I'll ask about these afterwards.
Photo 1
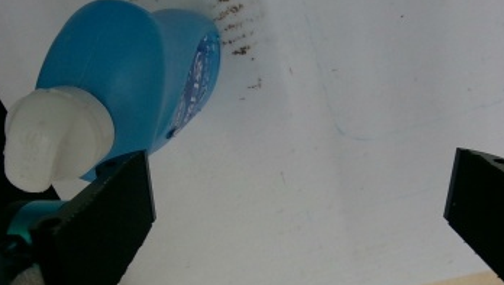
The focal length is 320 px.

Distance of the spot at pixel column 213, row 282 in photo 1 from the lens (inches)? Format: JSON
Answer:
{"result_in": 14.8}
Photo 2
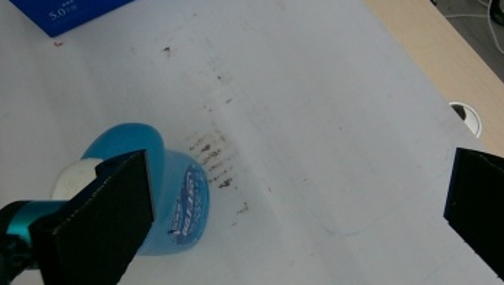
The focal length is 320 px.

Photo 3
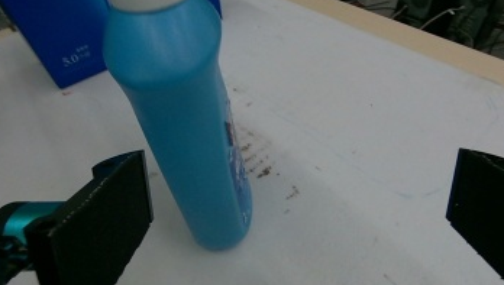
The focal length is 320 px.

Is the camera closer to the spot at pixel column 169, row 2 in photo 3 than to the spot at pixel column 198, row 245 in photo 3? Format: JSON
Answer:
{"result": true}
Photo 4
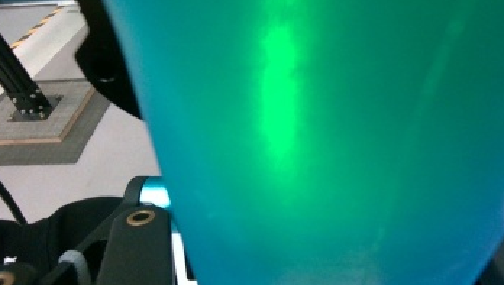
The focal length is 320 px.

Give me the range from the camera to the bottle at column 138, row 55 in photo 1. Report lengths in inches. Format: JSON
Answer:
{"result_in": 5.3}
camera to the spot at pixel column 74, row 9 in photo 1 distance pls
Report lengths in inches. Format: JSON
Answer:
{"result_in": 11.0}
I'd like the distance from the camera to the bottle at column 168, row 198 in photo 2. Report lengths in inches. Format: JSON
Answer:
{"result_in": 8.1}
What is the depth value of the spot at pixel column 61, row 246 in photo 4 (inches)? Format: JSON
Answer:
{"result_in": 12.4}
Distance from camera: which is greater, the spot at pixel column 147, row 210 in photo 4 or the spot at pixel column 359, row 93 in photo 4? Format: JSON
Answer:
{"result": "spot at pixel column 147, row 210 in photo 4"}
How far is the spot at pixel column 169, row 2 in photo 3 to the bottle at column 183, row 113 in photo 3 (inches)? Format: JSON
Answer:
{"result_in": 1.8}
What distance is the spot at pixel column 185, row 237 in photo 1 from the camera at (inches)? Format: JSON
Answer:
{"result_in": 14.0}
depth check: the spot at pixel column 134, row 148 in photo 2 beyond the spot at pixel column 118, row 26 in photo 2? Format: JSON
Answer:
{"result": false}
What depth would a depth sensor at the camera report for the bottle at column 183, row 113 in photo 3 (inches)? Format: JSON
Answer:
{"result_in": 5.5}
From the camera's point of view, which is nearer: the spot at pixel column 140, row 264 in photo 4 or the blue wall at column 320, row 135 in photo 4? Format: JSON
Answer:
{"result": "blue wall at column 320, row 135 in photo 4"}
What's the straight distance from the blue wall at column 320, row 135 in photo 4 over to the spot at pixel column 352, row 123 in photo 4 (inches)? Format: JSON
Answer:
{"result_in": 0.2}
